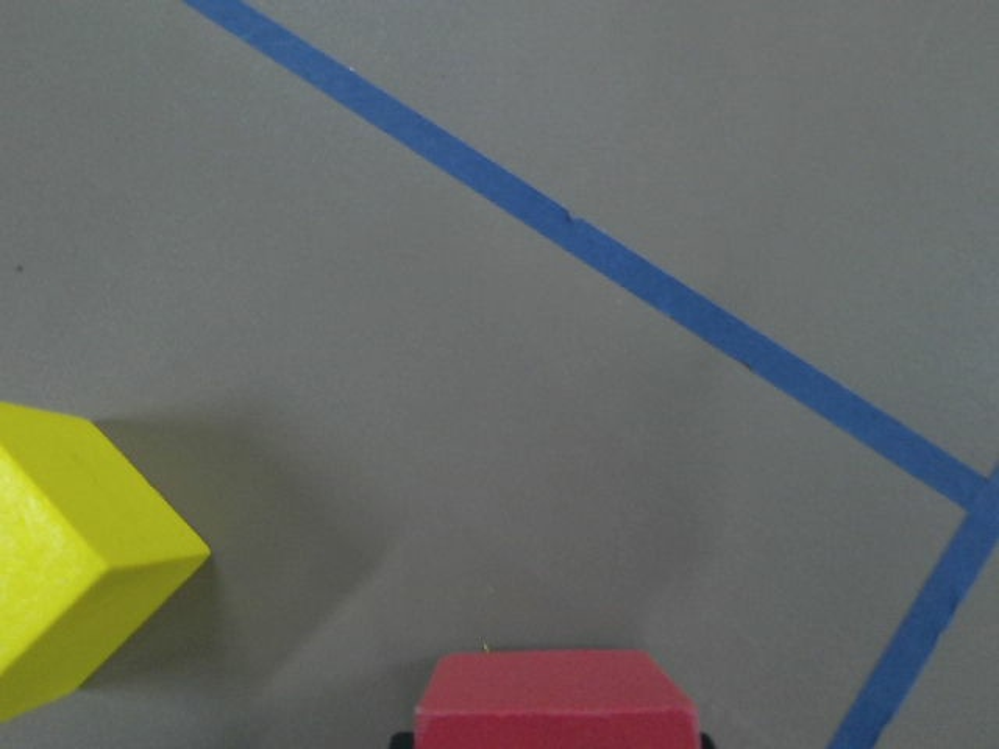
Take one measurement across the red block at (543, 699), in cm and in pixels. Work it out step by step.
Physical size: about 5.3 cm
Endpoints: (422, 699), (690, 699)
Size in the image = 690 - 422 = 268 px
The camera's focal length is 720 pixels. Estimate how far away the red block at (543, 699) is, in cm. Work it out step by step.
Distance from the camera = focal length * physical size / size in the image = 720 * 5.3 / 268 = 14.2 cm
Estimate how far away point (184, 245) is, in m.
0.204
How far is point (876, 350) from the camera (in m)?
0.191
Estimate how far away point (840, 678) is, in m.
0.179
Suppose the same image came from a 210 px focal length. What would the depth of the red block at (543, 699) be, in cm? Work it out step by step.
Distance from the camera = focal length * physical size / size in the image = 210 * 5.3 / 268 = 4.2 cm
